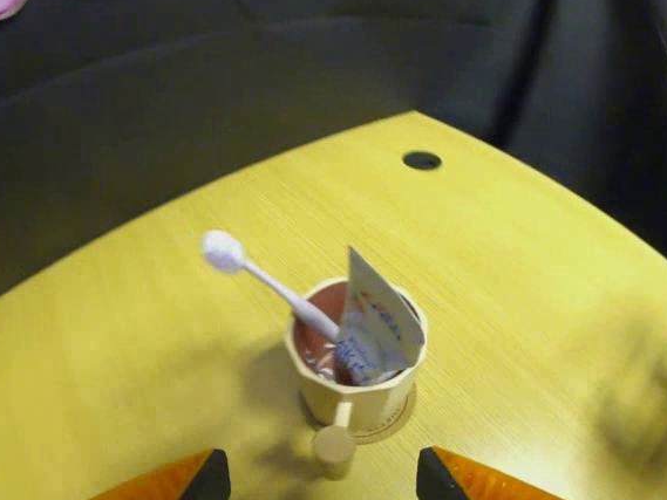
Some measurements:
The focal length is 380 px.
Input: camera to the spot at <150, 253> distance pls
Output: Estimated at 37.9 centimetres.
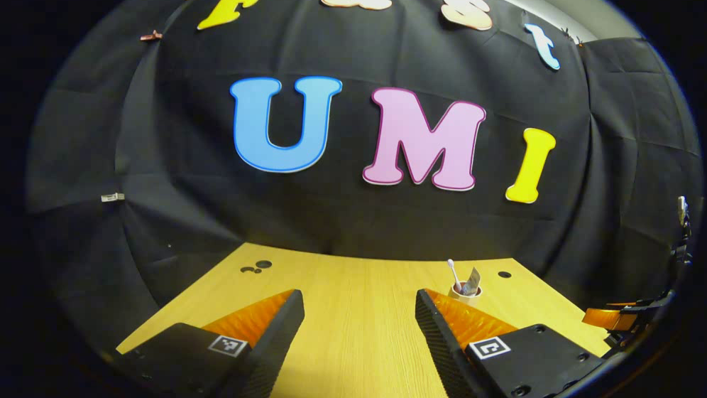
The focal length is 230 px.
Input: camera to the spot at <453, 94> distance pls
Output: Estimated at 53.4 centimetres.
